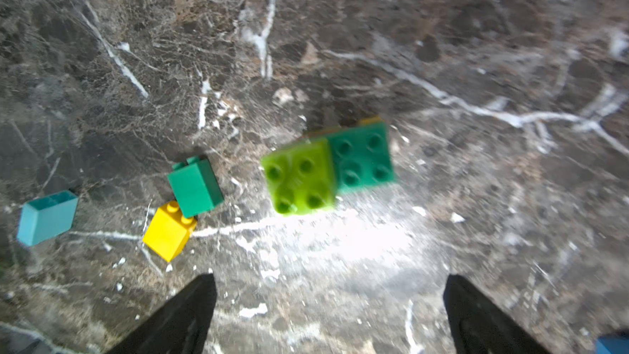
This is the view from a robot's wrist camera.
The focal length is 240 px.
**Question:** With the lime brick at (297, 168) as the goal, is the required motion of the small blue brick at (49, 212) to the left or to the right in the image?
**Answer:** right

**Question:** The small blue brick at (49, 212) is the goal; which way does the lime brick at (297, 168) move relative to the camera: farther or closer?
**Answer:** farther

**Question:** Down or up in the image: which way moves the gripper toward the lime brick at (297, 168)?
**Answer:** up

